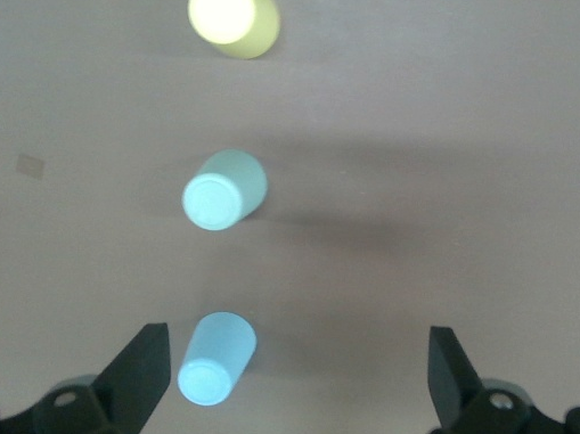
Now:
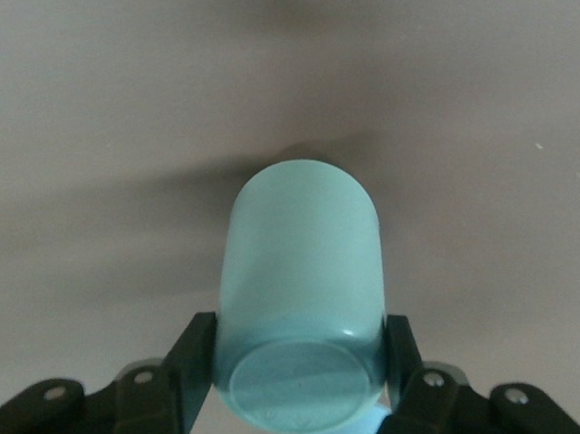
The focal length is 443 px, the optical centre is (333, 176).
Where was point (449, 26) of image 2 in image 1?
[305, 106]
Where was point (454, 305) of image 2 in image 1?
[297, 256]
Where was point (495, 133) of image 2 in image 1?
[323, 160]
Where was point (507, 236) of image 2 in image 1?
[327, 218]
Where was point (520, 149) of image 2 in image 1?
[335, 171]
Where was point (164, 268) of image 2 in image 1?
[152, 194]
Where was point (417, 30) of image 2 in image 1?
[291, 105]
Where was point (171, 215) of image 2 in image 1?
[165, 166]
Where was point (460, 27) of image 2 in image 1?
[310, 108]
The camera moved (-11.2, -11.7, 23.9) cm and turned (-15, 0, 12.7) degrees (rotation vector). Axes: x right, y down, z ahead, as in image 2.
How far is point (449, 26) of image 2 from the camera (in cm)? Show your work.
Same point in image 1: (305, 106)
Lens distortion: small
Corrected for the turn = (305, 106) rotated by (15, 0, -12.7) degrees = (273, -11)
Shift in x = 273 - 449 = -176 px
Pixels from centre = 273 - 333 = -60 px
Depth = (focal length × move right - pixels from centre × move ahead) / shift = (443 × (-11.2) - (-60) × 23.9) / (-176) = (-4961.6 - (-1434)) / (-176) = -3527.6 / (-176) = 20.0 cm
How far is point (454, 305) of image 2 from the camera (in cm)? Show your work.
Same point in image 1: (297, 256)
Lens distortion: small
Corrected for the turn = (297, 256) rotated by (15, 0, -12.7) degrees = (303, 146)
Shift in y = 146 - 305 = -159 px
Pixels from centre = 146 - 176 = -30 px
Depth = (focal length × move down - pixels from centre × move ahead) / shift = (443 × (-11.7) - (-30) × 23.9) / (-159) = (-5183.1 - (-717)) / (-159) = -4466.1 / (-159) = 28.1 cm
